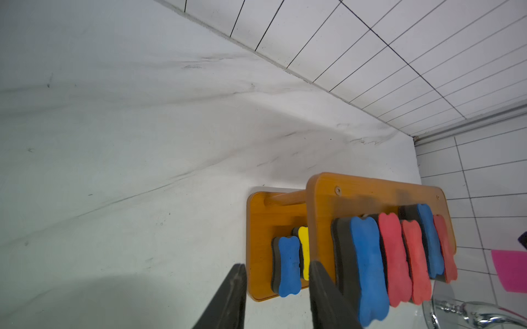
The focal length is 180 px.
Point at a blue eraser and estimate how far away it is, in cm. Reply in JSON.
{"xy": [286, 284], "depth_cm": 24.6}
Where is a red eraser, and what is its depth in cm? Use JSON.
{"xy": [412, 235], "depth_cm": 18.5}
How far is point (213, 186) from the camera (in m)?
0.254
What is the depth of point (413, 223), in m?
0.194
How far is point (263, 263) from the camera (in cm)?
25.9
